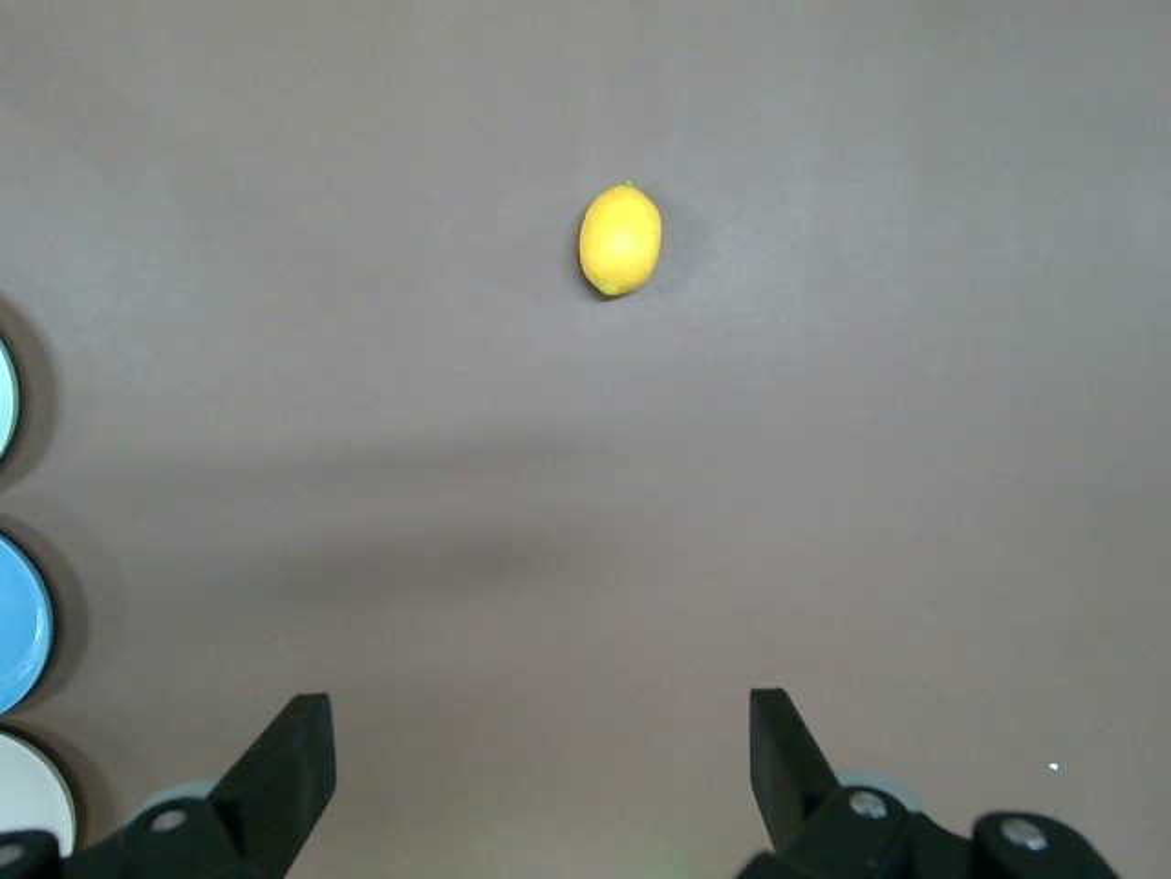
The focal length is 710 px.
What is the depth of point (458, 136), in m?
0.575
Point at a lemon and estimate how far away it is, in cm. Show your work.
Pixel: (619, 242)
Edges: (620, 185), (620, 293)
Size in the image = 293 - 185 = 108 px
Physical size ≈ 8.1 cm
Distance from the camera = focal length × physical size / size in the image = 710 × 8.1 / 108 = 53.2 cm
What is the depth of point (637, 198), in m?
0.537
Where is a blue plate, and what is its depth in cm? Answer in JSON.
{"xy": [26, 612], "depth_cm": 61.9}
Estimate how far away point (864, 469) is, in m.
0.617
